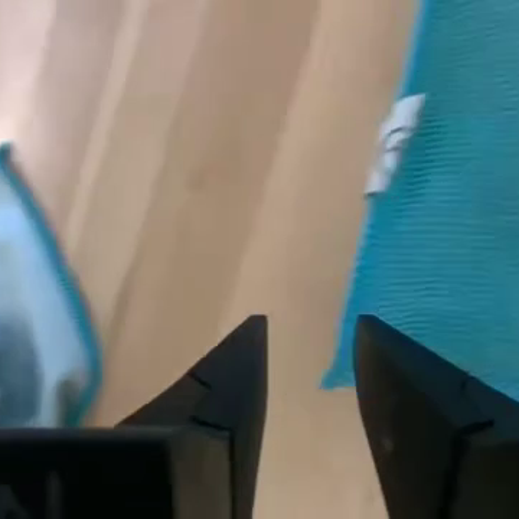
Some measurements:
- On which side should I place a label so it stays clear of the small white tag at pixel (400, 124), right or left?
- left
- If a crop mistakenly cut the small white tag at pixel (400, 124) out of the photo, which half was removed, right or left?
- right
